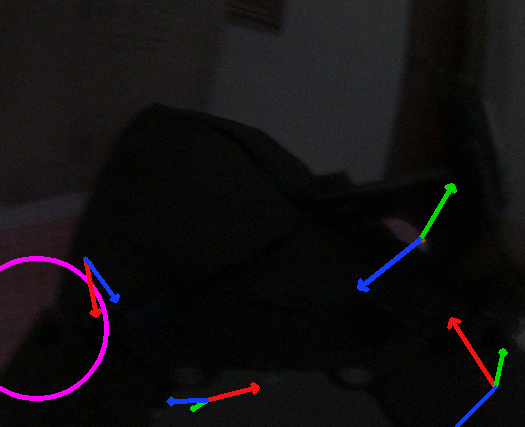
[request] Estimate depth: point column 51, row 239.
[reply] 30.2 centimeters
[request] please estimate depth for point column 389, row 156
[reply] 85.8 centimeters
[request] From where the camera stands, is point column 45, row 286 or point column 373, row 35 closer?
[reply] point column 45, row 286
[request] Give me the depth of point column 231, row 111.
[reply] 51.3 centimeters
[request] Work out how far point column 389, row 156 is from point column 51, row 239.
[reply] 91.3 centimeters
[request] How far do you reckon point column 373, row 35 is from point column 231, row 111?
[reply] 47.7 centimeters
